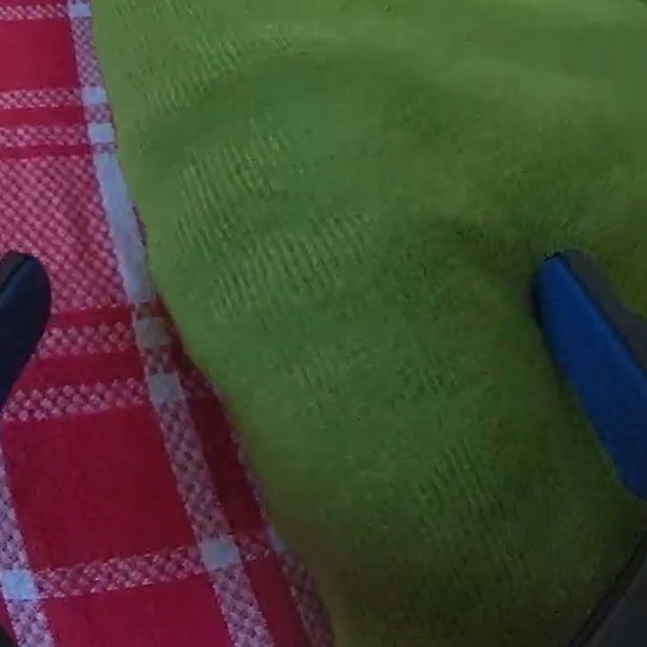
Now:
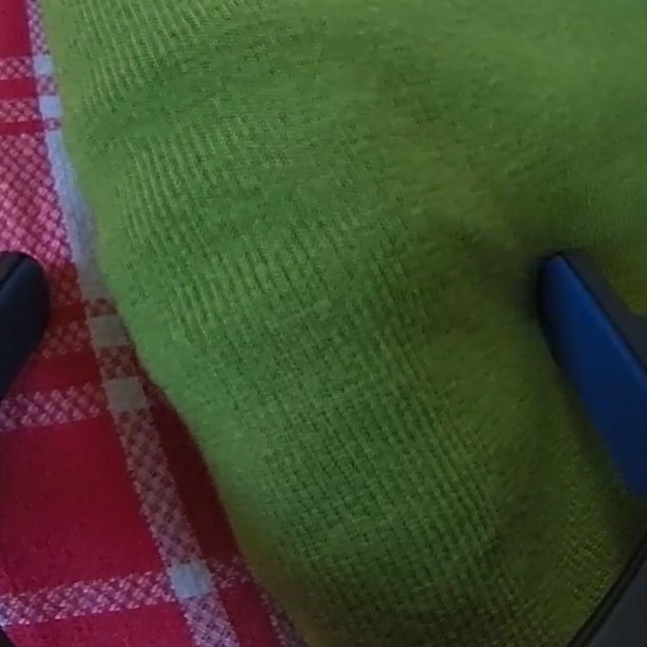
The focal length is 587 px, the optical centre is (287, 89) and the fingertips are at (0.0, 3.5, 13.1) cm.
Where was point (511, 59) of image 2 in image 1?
[508, 83]
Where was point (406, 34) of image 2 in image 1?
[413, 62]
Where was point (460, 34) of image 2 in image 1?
[462, 62]
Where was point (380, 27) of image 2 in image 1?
[390, 56]
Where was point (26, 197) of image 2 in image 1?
[76, 211]
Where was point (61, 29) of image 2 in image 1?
[117, 66]
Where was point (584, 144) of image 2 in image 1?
[577, 157]
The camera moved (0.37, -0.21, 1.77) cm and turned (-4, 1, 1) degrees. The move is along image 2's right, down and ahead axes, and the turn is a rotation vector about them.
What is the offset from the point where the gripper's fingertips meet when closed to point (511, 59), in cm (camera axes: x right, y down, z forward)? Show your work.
In image 1: (508, 83)
Lens distortion: too large to triangulate
Depth by eye ≈ 12.3 cm
Right of the camera ≈ 4.9 cm
Down from the camera ≈ -0.7 cm
Offset = (right, down, depth) - fingertips = (4.9, -0.7, 12.3) - (0.0, 3.5, 13.1) = (4.9, -4.2, -0.8) cm
Between the fingers? no
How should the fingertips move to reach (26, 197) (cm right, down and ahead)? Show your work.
In image 1: (76, 211)
Lens distortion: too large to triangulate
Depth by eye ≈ 11.9 cm
Right of the camera ≈ -5.8 cm
Down from the camera ≈ 2.4 cm
Offset = (right, down, depth) - fingertips = (-5.8, 2.4, 11.9) - (0.0, 3.5, 13.1) = (-5.8, -1.1, -1.2) cm
Between the fingers? no
